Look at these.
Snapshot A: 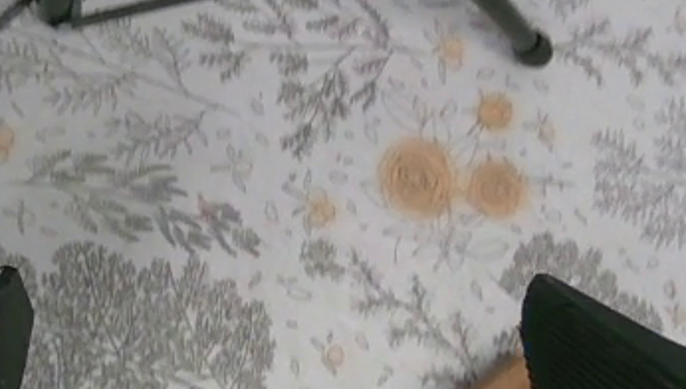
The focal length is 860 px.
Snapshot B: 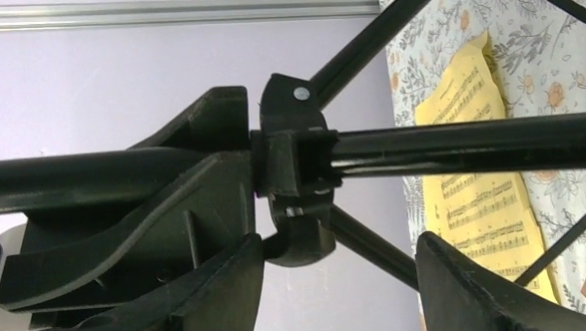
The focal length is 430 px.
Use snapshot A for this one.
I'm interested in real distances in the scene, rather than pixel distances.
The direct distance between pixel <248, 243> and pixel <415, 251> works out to 80 millimeters.
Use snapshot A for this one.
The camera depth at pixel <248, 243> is 383 millimeters.
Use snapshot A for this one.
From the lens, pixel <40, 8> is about 351 millimeters away.
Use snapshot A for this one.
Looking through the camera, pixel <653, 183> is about 454 millimeters away.
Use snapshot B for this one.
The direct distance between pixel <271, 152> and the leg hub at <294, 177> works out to 14 millimeters.
